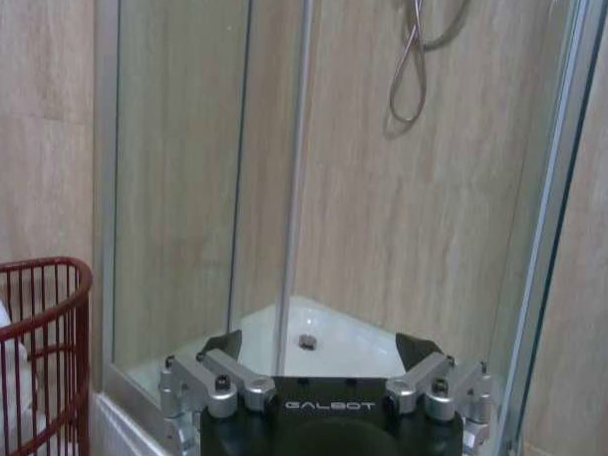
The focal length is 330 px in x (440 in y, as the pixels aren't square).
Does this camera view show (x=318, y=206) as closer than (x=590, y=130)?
No

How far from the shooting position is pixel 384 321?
1234mm

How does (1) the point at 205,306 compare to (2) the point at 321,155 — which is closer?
(1) the point at 205,306

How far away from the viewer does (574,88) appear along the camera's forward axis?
0.636 m

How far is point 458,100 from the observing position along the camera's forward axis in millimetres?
1100

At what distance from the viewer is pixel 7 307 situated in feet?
1.953

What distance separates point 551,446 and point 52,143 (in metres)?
1.446

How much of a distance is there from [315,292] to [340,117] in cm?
54.7

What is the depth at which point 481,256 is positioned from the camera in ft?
3.517

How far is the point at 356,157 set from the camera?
4.199 ft

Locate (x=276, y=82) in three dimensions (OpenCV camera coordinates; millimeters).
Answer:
(-44, -178, 530)

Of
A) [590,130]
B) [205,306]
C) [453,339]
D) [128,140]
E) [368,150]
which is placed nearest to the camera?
[205,306]

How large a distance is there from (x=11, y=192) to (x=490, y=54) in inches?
50.50

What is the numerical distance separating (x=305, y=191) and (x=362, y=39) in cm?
49.3

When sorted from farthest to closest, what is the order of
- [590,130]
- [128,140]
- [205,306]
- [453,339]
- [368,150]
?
[368,150]
[453,339]
[590,130]
[128,140]
[205,306]

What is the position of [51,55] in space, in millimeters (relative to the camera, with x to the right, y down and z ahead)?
(-482, -247, 622)

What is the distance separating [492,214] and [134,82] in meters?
1.062

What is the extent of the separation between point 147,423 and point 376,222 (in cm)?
88.8

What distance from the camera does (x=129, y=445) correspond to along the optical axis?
692 millimetres

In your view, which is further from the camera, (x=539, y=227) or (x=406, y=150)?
(x=406, y=150)

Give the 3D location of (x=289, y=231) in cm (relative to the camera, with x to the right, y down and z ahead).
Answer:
(-2.4, 0.4, 54.0)

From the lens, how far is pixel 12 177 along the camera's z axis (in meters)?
0.596

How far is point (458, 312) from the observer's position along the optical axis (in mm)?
1109
